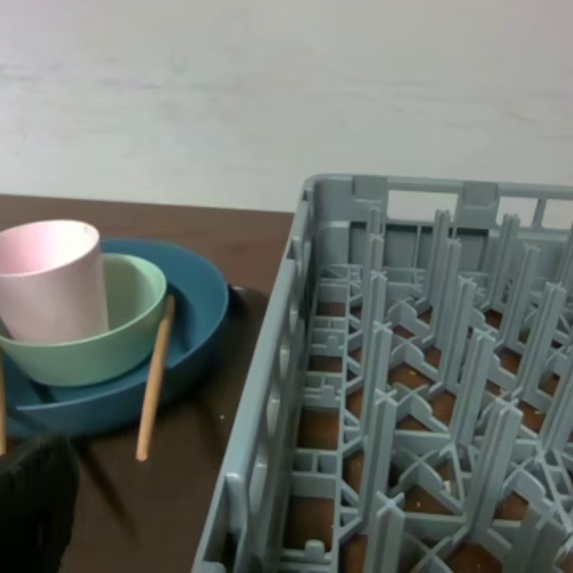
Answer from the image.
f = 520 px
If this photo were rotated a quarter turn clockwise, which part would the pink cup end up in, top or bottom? top
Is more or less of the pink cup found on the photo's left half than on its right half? more
